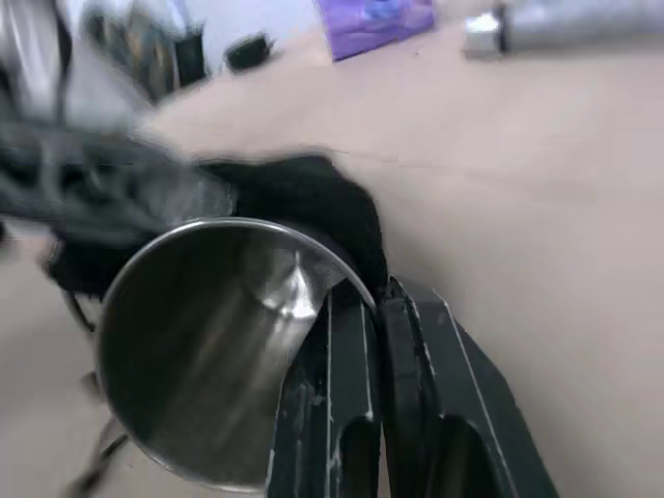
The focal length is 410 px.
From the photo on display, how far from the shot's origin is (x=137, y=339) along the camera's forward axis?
0.09 meters

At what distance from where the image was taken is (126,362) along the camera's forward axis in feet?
0.29

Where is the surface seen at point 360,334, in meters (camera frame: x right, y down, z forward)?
(0.005, 0.014, 0.068)

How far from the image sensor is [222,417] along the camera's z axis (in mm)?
104

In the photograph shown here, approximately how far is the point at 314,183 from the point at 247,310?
5.7 centimetres

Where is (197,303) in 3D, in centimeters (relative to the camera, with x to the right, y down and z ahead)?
(-3.7, 1.5, 11.6)

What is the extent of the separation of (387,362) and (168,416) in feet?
0.19

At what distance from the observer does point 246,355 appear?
0.413 feet

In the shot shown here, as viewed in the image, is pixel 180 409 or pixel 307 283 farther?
pixel 307 283

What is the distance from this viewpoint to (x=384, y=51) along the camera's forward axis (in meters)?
0.39

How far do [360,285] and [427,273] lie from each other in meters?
0.08

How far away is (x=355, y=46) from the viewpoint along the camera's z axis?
0.41 m

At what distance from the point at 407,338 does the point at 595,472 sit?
5.9 cm

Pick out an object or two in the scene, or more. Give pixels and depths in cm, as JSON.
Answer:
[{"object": "metal cup", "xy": [223, 353], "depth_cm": 12.1}]

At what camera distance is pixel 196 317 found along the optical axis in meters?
0.12

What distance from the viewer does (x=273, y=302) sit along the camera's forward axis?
142 millimetres

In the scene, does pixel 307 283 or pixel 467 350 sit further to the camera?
pixel 307 283

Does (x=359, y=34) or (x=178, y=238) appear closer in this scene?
(x=178, y=238)
